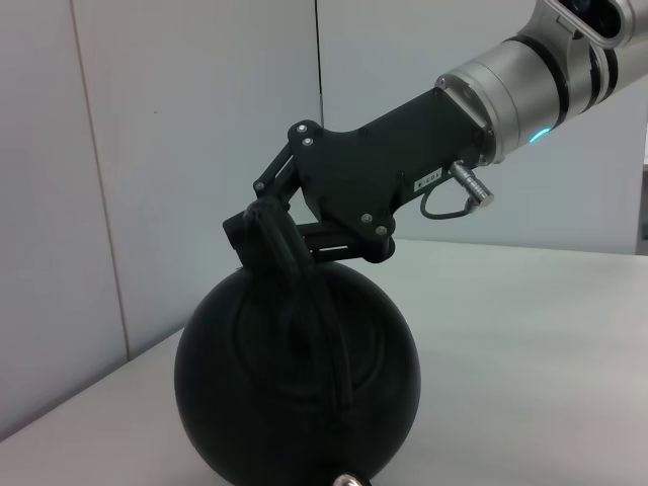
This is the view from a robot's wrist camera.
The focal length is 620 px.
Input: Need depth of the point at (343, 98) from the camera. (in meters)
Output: 0.828 m
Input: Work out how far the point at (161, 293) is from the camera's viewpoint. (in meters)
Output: 0.595 m
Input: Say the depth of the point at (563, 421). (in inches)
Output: 16.5 in
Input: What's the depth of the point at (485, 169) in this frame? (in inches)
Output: 30.9 in
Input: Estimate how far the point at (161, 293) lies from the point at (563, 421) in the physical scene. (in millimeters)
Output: 369 mm
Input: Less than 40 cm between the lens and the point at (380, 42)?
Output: no
